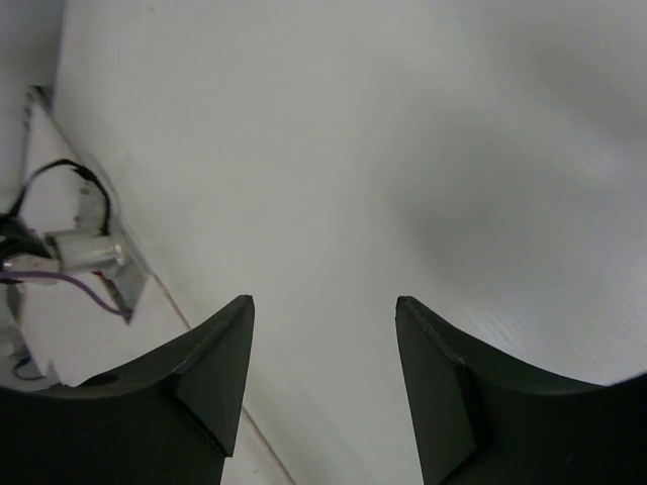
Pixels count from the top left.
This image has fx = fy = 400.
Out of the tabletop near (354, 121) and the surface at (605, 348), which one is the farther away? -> the tabletop near (354, 121)
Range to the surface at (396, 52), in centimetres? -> 28.4 centimetres
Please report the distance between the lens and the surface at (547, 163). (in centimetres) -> 24.0 centimetres
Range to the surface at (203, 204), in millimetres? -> 449 millimetres
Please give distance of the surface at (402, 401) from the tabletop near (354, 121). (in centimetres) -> 23.5 centimetres
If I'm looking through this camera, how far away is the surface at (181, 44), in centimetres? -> 42.4 centimetres
